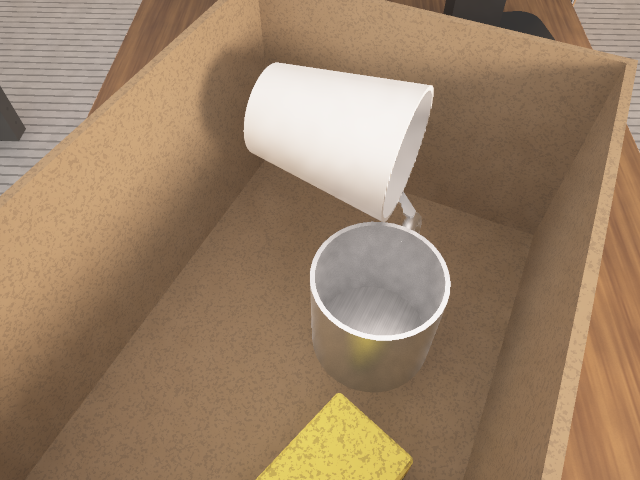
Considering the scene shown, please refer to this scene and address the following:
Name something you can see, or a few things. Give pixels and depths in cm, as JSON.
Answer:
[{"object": "mug", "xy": [376, 300], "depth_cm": 39.6}]

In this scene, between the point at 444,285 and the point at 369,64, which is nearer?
the point at 444,285

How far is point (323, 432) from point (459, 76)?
25.1 cm

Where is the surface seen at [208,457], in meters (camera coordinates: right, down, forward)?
(-0.072, 0.140, 0.332)

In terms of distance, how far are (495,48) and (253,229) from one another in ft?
0.760

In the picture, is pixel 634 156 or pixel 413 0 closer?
pixel 634 156

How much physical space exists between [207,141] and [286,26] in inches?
4.13

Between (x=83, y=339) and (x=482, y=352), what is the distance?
27.2 centimetres

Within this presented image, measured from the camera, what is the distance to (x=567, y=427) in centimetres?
17.9

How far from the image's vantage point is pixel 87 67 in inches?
66.88

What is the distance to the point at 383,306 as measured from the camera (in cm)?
39.3

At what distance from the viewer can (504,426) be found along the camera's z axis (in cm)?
25.9

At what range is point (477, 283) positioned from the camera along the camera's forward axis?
40.9cm

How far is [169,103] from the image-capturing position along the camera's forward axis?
328mm

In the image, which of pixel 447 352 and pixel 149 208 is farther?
pixel 447 352

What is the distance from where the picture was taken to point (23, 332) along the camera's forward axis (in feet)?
0.919

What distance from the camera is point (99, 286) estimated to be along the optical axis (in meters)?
0.327

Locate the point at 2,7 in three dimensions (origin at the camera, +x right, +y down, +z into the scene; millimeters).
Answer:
(-1177, -862, 1921)
